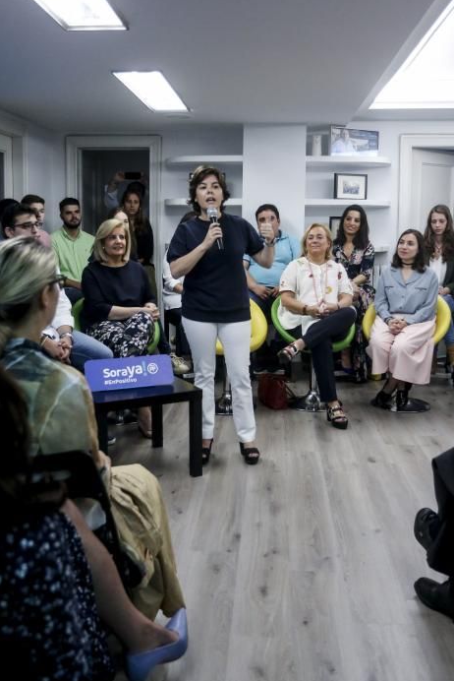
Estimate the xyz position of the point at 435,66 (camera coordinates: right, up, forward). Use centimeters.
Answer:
(188, 247, 578)

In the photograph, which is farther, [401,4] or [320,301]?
[320,301]

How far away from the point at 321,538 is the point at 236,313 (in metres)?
1.22

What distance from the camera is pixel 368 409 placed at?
15.3ft

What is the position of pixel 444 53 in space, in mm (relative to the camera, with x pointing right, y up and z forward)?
(1949, 2564, 5741)

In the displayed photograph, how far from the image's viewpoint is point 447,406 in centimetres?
475

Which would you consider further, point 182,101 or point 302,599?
point 182,101

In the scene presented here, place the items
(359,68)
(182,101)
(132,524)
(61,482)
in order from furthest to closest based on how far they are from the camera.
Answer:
(182,101) → (359,68) → (132,524) → (61,482)

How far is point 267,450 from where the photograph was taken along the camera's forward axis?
12.1 feet

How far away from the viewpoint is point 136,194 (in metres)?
6.14

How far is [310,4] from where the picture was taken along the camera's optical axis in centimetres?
308

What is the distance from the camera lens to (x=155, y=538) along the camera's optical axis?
1.68 meters

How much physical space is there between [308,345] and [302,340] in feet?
0.19

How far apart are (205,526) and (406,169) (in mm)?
4957

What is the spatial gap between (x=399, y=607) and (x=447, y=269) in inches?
165

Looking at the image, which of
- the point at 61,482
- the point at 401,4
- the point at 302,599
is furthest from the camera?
the point at 401,4

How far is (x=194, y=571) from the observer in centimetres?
231

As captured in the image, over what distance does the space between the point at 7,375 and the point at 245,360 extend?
235 cm

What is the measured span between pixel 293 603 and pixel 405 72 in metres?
5.07

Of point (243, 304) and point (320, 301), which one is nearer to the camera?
point (243, 304)

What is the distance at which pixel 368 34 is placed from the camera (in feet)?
11.7

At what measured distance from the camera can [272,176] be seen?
20.4 ft

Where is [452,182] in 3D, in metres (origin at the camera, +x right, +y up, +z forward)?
(2.38, 1.67, 6.77)
